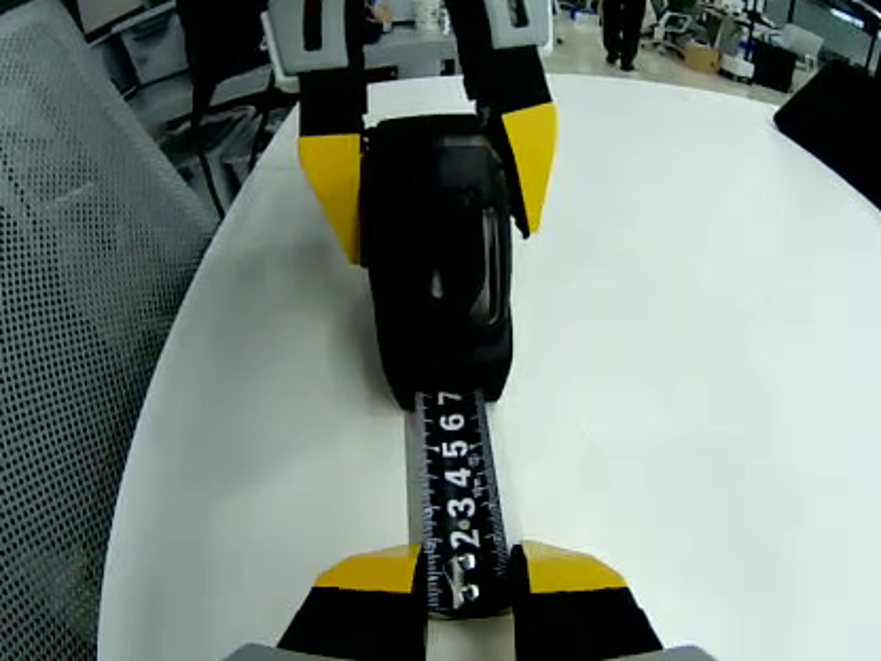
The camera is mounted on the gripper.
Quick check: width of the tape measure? 22 mm
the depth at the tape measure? 124 mm
